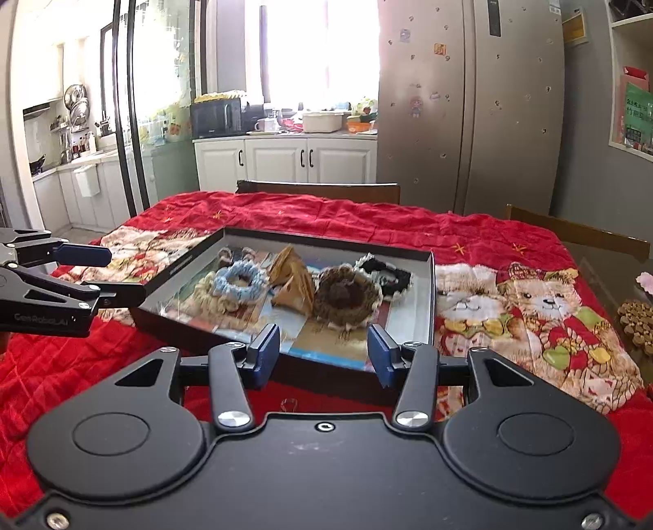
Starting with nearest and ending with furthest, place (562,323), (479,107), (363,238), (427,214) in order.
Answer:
(562,323) → (363,238) → (427,214) → (479,107)

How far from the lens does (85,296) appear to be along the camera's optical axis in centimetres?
14.5

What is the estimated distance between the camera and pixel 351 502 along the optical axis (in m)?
0.04

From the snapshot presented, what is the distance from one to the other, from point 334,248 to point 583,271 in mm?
458

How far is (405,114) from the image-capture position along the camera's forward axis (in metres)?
1.23

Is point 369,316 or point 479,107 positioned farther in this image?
point 479,107

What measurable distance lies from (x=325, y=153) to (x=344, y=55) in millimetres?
842

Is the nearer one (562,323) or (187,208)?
(562,323)

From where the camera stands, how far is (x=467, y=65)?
3.390 ft

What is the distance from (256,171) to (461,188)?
1309mm

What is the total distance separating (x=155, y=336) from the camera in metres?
0.29

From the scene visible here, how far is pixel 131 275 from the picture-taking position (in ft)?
1.34

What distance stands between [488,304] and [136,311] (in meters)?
0.41

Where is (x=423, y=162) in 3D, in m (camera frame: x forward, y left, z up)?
(1.312, -0.457, 0.434)

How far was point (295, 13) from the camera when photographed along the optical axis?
1.77 meters

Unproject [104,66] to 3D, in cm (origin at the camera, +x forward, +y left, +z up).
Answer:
(234.8, 261.2, 226.2)

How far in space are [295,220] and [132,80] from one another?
1.74m

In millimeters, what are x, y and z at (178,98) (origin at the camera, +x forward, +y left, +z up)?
(1911, 1116, 1216)

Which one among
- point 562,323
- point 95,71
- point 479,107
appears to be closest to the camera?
point 562,323

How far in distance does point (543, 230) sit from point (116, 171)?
281.1cm

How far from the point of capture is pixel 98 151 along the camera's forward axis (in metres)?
2.62

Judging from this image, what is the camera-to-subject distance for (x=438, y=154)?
50.00 inches

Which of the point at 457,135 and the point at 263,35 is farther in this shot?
the point at 263,35
